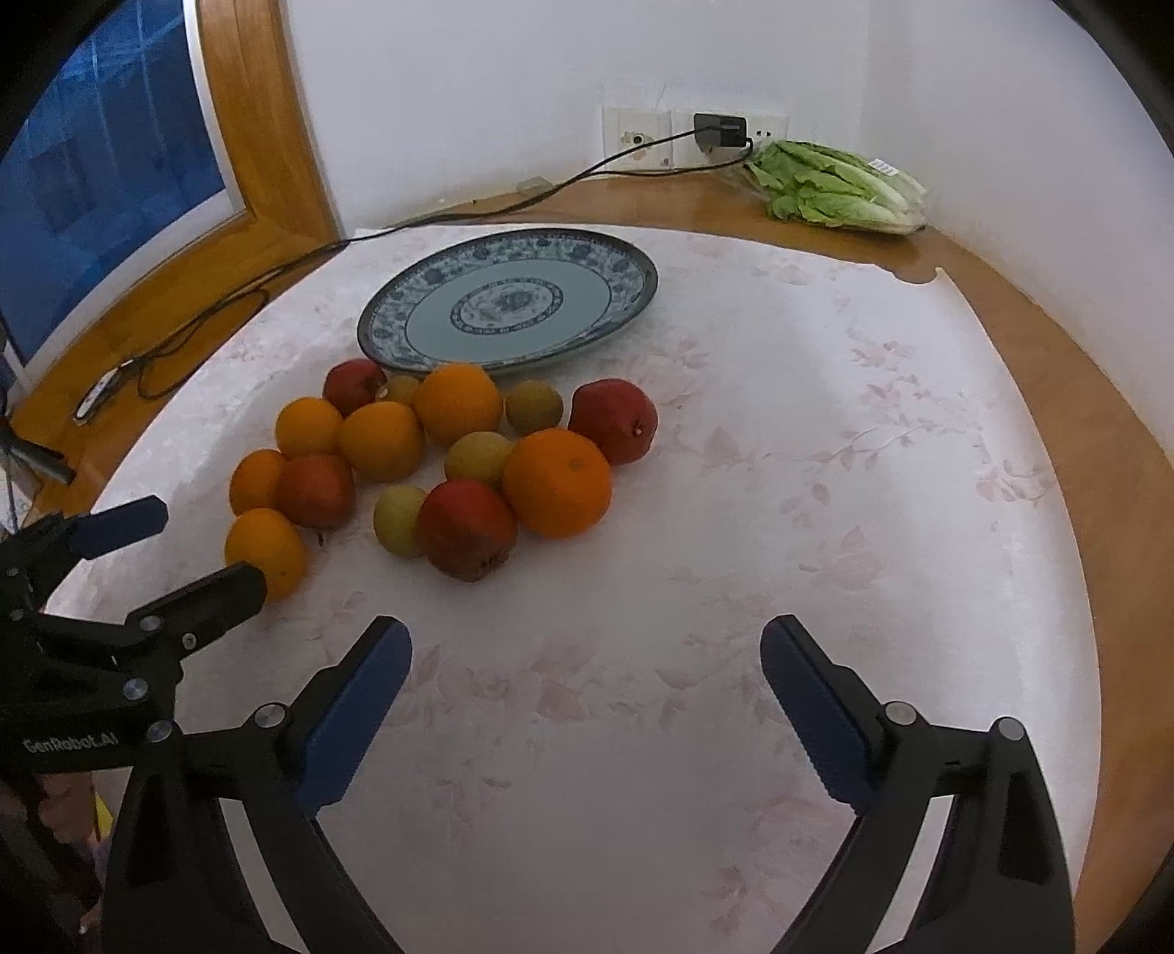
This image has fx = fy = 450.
Q: Test: the orange seen at 556,481 width greater than 1.4 cm?
A: yes
Q: which one is more distant the orange seen at 556,481 or the bagged lettuce seen at 829,187
A: the bagged lettuce
Q: Which is closer: the red apple seen at 613,412, the blue-patterned plate seen at 532,296?
A: the red apple
